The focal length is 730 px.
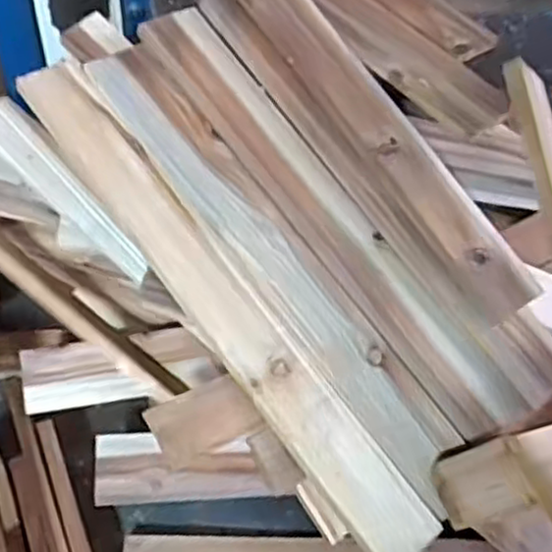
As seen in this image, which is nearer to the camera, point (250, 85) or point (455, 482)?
point (455, 482)

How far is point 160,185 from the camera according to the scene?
0.642m

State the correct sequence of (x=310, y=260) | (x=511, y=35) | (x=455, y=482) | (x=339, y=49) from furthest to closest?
(x=511, y=35) > (x=339, y=49) > (x=310, y=260) > (x=455, y=482)

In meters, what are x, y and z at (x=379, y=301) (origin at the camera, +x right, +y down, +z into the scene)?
(0.093, 0.022, 0.663)

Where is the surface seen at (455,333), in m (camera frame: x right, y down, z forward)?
(0.159, 0.050, 0.660)

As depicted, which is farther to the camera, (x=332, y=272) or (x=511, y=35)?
(x=511, y=35)

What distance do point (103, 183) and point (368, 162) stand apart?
24.6 cm

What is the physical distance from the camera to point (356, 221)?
684mm

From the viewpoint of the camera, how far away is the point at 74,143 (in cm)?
63.8

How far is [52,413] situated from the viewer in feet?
2.264

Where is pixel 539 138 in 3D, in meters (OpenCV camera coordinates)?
(0.196, -0.103, 0.544)

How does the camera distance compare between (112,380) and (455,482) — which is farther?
(112,380)

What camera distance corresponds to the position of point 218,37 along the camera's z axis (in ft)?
2.351

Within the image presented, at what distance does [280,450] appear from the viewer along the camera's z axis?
1.904 feet

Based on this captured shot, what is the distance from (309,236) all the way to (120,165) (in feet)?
0.597

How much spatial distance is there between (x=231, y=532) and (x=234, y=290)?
0.250 m

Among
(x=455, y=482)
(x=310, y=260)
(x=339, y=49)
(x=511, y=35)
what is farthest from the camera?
(x=511, y=35)

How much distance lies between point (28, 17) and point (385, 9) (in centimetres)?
43.3

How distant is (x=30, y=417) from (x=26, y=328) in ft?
0.499

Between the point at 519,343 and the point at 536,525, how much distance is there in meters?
0.168

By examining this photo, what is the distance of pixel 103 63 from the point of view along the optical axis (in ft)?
2.226

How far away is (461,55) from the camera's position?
0.747 metres

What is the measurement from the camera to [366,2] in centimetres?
76.5
